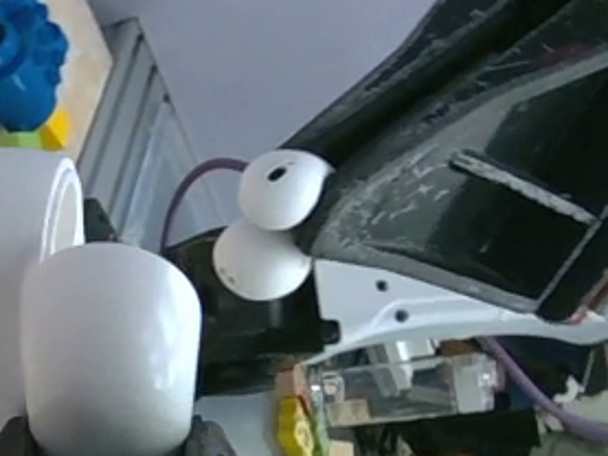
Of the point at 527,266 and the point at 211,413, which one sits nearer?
the point at 527,266

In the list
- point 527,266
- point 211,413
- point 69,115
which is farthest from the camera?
point 211,413

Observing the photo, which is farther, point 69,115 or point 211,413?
point 211,413

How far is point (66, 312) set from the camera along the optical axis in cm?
11.2

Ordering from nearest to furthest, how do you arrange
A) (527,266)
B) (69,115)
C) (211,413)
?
1. (527,266)
2. (69,115)
3. (211,413)

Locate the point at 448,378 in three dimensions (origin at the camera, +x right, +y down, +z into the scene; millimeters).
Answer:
(163, 177, 1146)

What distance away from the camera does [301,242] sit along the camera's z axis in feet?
0.548

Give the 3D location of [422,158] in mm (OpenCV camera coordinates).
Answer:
(20, -12, 176)

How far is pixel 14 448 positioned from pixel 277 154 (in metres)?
0.070

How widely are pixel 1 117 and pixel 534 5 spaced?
0.373 meters

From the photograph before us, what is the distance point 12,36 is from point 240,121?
352mm

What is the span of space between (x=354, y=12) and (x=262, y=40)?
75 millimetres

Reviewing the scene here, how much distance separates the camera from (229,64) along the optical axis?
2.627ft

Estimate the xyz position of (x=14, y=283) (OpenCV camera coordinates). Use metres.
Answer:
(-0.038, 0.007, 0.121)

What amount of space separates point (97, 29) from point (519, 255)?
53.7 cm

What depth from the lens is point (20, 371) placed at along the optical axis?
129 mm

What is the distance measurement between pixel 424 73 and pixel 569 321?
0.072 meters

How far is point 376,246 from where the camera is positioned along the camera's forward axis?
184mm

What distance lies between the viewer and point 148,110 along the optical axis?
770 millimetres

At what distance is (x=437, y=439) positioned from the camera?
489.6cm

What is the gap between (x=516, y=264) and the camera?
0.222 metres

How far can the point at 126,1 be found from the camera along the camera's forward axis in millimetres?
761
